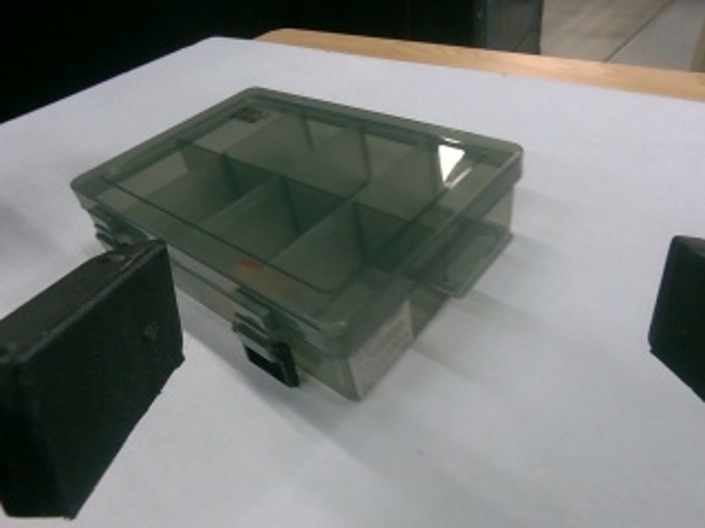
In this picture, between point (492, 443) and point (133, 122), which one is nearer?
point (492, 443)

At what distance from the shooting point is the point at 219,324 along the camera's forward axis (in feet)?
0.748

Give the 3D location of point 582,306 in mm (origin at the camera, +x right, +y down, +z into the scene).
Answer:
(98, 18, 199)

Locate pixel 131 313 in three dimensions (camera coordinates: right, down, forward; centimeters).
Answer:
(-2.9, 0.7, 6.6)

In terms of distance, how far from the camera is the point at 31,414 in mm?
50

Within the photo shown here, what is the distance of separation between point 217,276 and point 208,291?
3.1cm

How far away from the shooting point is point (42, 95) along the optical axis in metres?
0.883

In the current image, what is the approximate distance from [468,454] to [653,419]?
0.212 feet

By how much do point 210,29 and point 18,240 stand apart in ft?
3.368

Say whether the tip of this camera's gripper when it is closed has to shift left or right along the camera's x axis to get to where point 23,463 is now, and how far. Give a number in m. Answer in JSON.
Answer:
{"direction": "left", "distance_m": 0.051}

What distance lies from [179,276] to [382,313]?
11.3 cm

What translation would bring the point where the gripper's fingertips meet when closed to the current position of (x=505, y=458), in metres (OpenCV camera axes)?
(0.036, 0.059, 0.045)

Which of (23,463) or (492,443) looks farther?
(492,443)

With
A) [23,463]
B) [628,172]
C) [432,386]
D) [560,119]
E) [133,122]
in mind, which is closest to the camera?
[23,463]

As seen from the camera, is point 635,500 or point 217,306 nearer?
point 635,500

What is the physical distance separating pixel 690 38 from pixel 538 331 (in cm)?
254.5

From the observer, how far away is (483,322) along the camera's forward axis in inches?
7.94

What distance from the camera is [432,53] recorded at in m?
0.507

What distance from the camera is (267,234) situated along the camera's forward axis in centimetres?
20.8

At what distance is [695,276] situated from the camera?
0.078m

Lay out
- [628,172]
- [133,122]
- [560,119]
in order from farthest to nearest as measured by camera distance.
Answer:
[133,122] > [560,119] > [628,172]

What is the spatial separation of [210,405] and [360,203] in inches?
4.07

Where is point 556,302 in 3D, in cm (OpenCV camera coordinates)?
(8.9, 1.7, 20.3)

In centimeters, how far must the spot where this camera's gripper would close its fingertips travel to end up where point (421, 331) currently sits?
9.6

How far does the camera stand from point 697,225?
0.221 m

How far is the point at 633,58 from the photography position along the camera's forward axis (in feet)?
6.465

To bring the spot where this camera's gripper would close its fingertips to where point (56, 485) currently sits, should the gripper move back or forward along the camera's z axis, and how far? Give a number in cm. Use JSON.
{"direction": "back", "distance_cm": 5.6}
